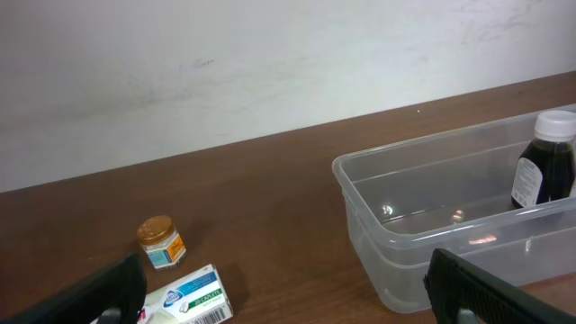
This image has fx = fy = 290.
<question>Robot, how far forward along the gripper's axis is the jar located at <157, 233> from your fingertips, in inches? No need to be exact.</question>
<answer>around 7 in</answer>
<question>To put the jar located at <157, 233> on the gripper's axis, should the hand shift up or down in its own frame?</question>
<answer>down</answer>
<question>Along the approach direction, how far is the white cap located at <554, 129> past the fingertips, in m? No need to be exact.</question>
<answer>around 0.19 m</answer>
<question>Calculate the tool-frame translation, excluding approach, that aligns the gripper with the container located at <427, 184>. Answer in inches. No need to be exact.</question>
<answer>right 6 in / down 4 in</answer>
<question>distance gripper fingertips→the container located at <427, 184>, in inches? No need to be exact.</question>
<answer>around 11 in</answer>
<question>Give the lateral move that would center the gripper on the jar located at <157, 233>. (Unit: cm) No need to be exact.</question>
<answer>left 14 cm</answer>
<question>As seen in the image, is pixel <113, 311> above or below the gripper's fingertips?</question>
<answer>below</answer>
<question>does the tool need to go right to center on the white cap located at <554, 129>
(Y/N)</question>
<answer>Y</answer>
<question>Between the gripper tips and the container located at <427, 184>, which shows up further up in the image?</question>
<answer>the container located at <427, 184></answer>
